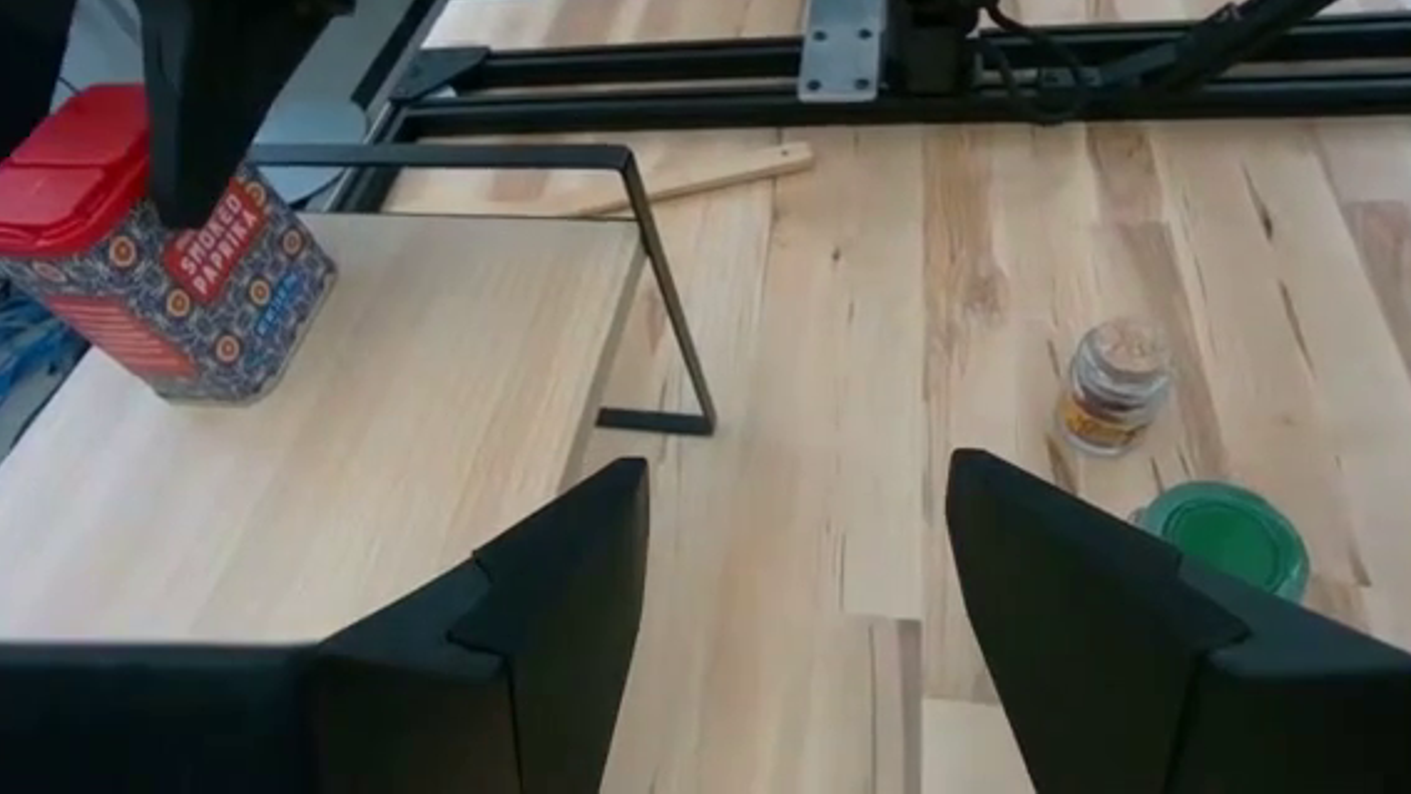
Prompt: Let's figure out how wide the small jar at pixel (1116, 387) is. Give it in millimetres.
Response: 40

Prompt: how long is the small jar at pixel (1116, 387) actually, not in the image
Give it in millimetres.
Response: 66

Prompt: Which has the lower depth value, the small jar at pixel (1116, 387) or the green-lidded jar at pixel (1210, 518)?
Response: green-lidded jar

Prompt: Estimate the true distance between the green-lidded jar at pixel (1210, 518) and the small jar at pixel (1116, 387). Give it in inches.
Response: 4

